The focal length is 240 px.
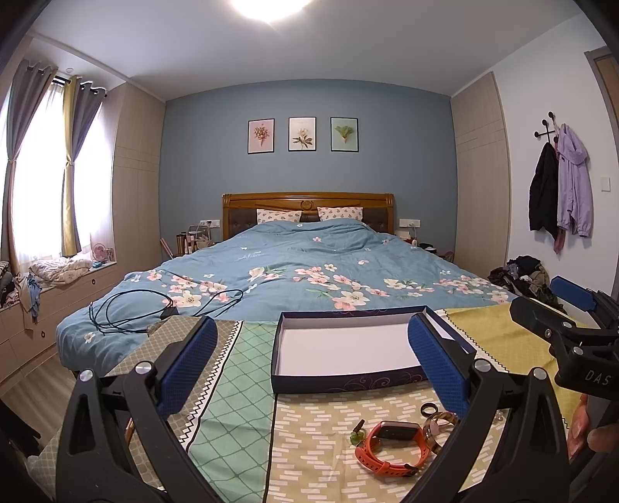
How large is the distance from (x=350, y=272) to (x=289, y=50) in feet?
6.80

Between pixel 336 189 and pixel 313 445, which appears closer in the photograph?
pixel 313 445

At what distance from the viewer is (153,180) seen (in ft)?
7.68

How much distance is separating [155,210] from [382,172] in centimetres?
270.0

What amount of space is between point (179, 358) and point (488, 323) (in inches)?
21.49

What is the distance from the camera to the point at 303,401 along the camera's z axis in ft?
0.82

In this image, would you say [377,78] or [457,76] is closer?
[457,76]

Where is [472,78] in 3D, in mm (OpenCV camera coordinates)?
(1716, -1825, 1591)

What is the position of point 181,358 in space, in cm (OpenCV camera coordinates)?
(-4.6, 3.9, 6.9)

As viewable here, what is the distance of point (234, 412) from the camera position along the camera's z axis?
0.713 feet

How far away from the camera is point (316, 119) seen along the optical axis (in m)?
2.32

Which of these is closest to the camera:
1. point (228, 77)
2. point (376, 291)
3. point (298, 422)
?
point (298, 422)

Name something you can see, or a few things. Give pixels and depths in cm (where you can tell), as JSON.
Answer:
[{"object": "orange watch", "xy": [391, 445], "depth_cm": 17.1}, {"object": "shallow dark-blue box", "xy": [348, 381], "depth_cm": 25.9}, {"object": "dark ring", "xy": [430, 409]}, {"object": "black cable", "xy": [155, 310]}, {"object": "small green pendant", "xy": [358, 435], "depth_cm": 18.4}]

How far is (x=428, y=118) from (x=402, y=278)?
2301 millimetres

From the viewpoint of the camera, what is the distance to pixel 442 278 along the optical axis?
1031 mm

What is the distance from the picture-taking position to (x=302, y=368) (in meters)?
0.31

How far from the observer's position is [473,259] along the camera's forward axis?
2135mm

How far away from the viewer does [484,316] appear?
418 mm
